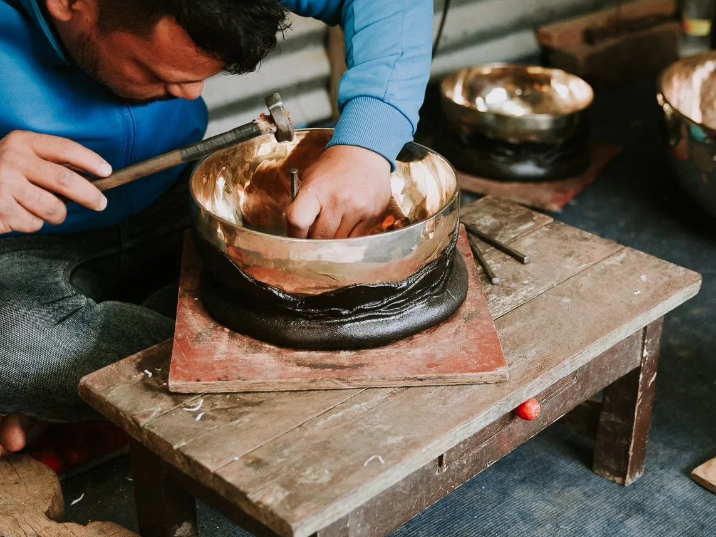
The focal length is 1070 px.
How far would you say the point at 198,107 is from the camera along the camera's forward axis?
8.22 feet

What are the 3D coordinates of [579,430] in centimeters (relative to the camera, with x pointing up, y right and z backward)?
(-36, 49, -234)

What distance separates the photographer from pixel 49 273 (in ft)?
7.20

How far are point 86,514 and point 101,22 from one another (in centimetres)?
100

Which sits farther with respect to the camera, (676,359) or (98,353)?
(676,359)

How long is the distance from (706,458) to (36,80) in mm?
1628

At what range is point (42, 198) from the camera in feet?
5.80

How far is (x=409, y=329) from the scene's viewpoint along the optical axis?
183cm

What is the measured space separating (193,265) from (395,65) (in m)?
0.56

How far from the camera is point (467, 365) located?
5.73 ft

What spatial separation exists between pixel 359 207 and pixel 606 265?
1.83ft

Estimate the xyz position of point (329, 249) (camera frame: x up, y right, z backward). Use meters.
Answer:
(0.03, -0.04, -1.69)

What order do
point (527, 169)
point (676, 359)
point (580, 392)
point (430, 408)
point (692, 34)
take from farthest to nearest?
point (692, 34) > point (527, 169) > point (676, 359) > point (580, 392) > point (430, 408)

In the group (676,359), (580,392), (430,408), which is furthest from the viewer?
(676,359)

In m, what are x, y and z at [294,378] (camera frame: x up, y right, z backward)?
(-0.18, -0.10, -1.75)

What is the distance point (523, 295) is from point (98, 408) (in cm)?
79

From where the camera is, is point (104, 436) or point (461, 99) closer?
point (104, 436)

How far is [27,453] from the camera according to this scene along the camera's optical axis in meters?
2.24

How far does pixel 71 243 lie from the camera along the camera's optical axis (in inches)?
91.2

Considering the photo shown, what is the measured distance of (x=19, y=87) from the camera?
206cm

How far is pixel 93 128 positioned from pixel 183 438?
804 millimetres

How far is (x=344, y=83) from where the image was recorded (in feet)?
6.93
